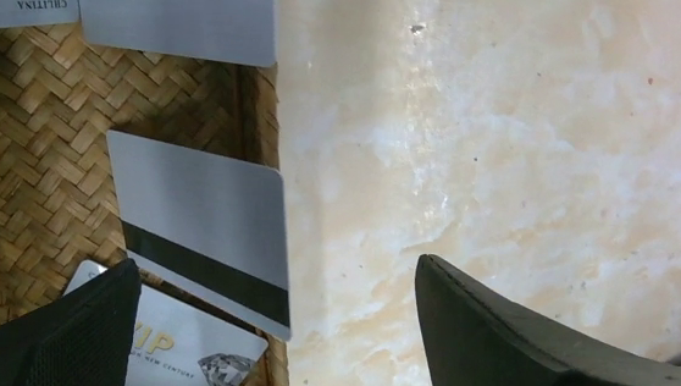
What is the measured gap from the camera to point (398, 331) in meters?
0.25

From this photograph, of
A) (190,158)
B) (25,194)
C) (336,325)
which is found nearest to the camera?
(190,158)

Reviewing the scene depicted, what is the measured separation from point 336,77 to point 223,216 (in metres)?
0.07

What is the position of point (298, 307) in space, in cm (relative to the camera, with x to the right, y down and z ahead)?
(-1.9, 5.0, 23.2)

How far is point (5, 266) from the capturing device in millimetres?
187

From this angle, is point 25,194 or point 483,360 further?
point 25,194

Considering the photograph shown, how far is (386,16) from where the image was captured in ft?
0.64

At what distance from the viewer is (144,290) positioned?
0.668ft

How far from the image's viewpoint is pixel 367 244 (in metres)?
0.23

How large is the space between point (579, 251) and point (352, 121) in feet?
0.43

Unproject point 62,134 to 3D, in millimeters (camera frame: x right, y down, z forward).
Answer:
(-98, -21, 177)

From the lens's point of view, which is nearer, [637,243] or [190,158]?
[190,158]

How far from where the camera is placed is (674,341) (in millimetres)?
301

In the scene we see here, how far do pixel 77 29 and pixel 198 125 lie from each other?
5.1 centimetres

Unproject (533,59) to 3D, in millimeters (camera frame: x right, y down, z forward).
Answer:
(75, -53, 217)

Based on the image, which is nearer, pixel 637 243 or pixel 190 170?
pixel 190 170

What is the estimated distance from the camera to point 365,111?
20.7 centimetres

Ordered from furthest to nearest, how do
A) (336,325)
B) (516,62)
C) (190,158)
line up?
(336,325), (516,62), (190,158)

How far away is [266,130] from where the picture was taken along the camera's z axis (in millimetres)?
134

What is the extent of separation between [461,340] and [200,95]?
123mm

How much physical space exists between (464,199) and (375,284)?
0.174 ft

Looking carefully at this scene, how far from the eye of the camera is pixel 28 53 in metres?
0.16
